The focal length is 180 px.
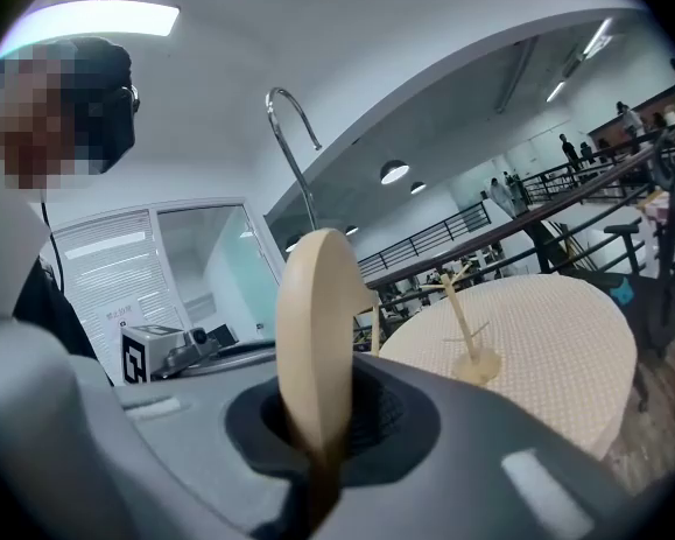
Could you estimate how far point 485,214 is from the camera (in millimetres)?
4881

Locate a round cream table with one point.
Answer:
(548, 350)

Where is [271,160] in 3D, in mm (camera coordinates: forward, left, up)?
(1704, 748, 1223)

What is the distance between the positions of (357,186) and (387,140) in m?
2.01

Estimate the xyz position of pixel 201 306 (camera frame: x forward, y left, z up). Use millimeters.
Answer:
(1262, 1152, -312)

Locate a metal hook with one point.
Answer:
(282,140)

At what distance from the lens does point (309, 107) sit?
128.2 cm

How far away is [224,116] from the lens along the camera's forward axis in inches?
61.94

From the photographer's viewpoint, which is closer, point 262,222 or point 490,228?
point 262,222

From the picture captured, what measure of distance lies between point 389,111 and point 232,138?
2.05 m

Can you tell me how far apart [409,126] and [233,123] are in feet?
13.43

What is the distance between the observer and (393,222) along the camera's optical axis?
6.72m

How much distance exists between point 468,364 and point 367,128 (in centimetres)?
169.1

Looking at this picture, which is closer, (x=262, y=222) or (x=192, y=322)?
(x=192, y=322)

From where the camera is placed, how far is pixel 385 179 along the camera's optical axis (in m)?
2.62

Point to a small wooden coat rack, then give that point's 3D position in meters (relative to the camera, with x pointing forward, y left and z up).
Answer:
(469,337), at (0.448, -0.403, -0.211)

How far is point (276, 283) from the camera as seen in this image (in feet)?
5.84

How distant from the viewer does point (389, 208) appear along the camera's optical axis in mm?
6589

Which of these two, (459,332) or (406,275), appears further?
(406,275)

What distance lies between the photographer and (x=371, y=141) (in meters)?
3.71
